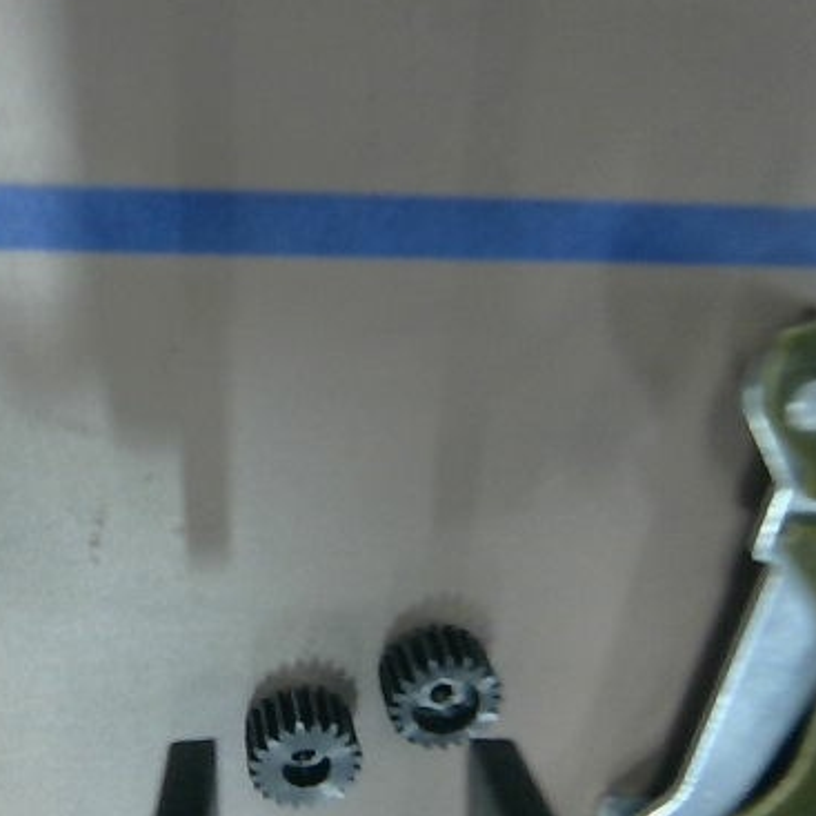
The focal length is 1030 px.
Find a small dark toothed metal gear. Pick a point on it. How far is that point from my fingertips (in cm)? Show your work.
Where the fingertips would meet: at (341, 800), depth: about 16.0 cm
Small dark toothed metal gear: at (441, 683), depth: about 19.5 cm
Ahead = object depth - fingertip depth = 19.5 - 16.0 = 3.5 cm
Right of the fingertips: about 2.2 cm
Down from the fingertips: about -1.0 cm
Distance = sqrt(ahead^2 + right^2 + down^2) = sqrt(3.5^2 + 2.2^2 + (-1.0)^2) = 4.3 cm
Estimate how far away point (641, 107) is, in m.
0.157
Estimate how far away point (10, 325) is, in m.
0.161
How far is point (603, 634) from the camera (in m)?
0.201
